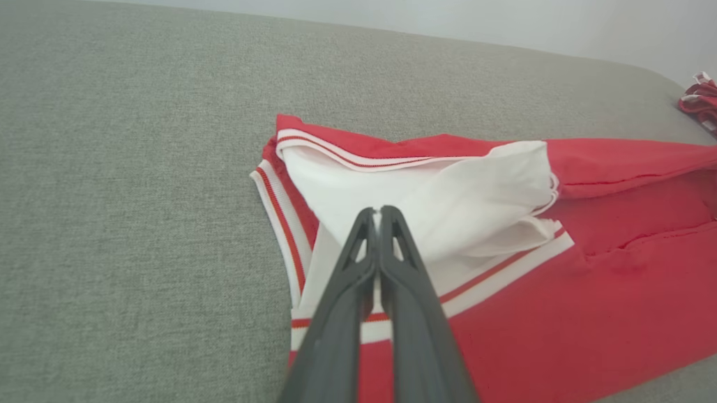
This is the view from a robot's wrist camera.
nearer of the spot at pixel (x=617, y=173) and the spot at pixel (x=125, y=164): The spot at pixel (x=125, y=164).
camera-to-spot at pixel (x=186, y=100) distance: 23.6 centimetres.
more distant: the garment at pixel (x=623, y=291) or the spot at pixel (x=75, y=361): The garment at pixel (x=623, y=291).
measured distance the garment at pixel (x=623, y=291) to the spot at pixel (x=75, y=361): 29.7 centimetres.
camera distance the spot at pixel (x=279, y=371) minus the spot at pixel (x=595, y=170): -7.9 centimetres.
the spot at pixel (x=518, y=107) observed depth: 32.0 centimetres.
